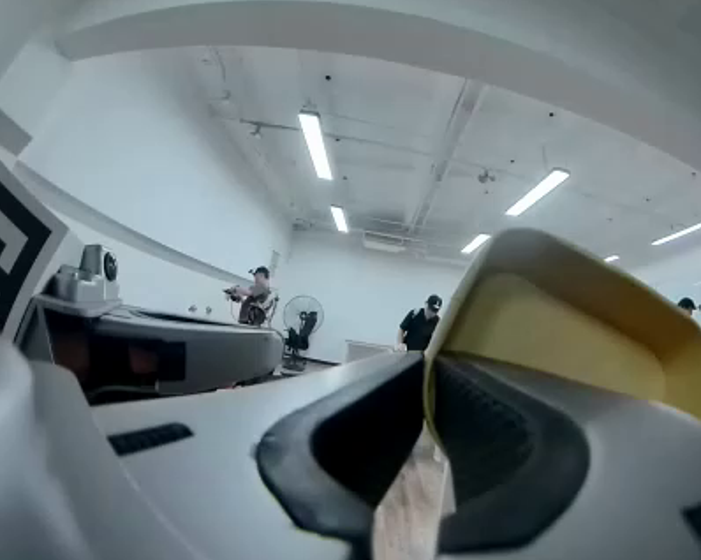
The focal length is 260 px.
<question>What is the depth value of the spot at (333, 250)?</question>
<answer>6.4 m</answer>
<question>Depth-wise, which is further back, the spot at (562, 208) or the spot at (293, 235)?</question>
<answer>the spot at (293, 235)</answer>
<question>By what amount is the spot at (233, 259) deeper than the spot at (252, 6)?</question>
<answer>3.8 m</answer>
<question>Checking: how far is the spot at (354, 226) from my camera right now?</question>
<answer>5.9 m</answer>
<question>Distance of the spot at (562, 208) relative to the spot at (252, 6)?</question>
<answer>5.4 m</answer>
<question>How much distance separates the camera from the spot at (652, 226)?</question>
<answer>3.2 m</answer>
